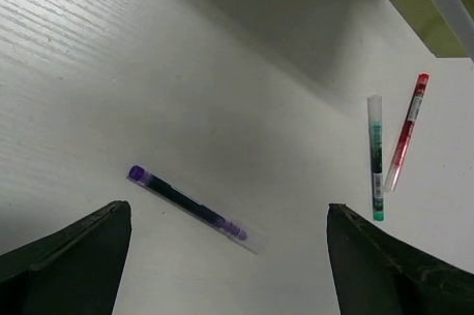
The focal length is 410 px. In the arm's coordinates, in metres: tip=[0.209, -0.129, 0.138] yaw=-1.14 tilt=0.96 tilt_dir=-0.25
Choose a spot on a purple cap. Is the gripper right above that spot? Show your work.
Purple cap: pixel (137, 174)
Going straight down, the gripper lands at: (92, 164)
Offset right in the image: about 0.026 m
Offset up in the image: about -0.010 m
Image right, in the arm's axes = (cos(yaw), sin(yaw)) = (cos(-1.14), sin(-1.14)) = (0.418, -0.909)
Image up, in the arm's axes = (-sin(yaw), cos(yaw)) = (0.909, 0.418)
Move = offset right * image right + offset up * image up = 0.026 * (0.418, -0.909) + (-0.010) * (0.909, 0.418) = (0.002, -0.028) m
New position = tip + move = (0.209, -0.129) + (0.002, -0.028) = (0.211, -0.157) m
Length of the move = sqrt(0.002^2 + (-0.028)^2) = 0.028 m
Lined up (within 0.02 m)? 0.028 >= 0.02, so no
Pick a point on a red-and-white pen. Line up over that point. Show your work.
Red-and-white pen: pixel (407, 131)
Going straight down, the gripper lands at: (92, 164)
Offset right in the image: about 0.355 m
Offset up in the image: about -0.006 m (as if seen from straight overhead; perspective puts the point's pixel above the landing spot)
Image right, in the arm's axes = (cos(yaw), sin(yaw)) = (cos(-1.14), sin(-1.14)) = (0.418, -0.909)
Image up, in the arm's axes = (-sin(yaw), cos(yaw)) = (0.909, 0.418)
Move = offset right * image right + offset up * image up = 0.355 * (0.418, -0.909) + (-0.006) * (0.909, 0.418) = (0.143, -0.325) m
New position = tip + move = (0.209, -0.129) + (0.143, -0.325) = (0.352, -0.454) m
Length of the move = sqrt(0.143^2 + (-0.325)^2) = 0.355 m
Already lined up (within 0.02 m)? 0.355 >= 0.02, so no
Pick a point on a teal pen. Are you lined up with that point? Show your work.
Teal pen: pixel (375, 157)
Going straight down, the gripper lands at: (92, 164)
Offset right in the image: about 0.294 m
Offset up in the image: about -0.029 m
Image right, in the arm's axes = (cos(yaw), sin(yaw)) = (cos(-1.14), sin(-1.14)) = (0.418, -0.909)
Image up, in the arm's axes = (-sin(yaw), cos(yaw)) = (0.909, 0.418)
Move = offset right * image right + offset up * image up = 0.294 * (0.418, -0.909) + (-0.029) * (0.909, 0.418) = (0.097, -0.279) m
New position = tip + move = (0.209, -0.129) + (0.097, -0.279) = (0.306, -0.408) m
Length of the move = sqrt(0.097^2 + (-0.279)^2) = 0.295 m
Lined up (within 0.02 m)? 0.295 >= 0.02, so no
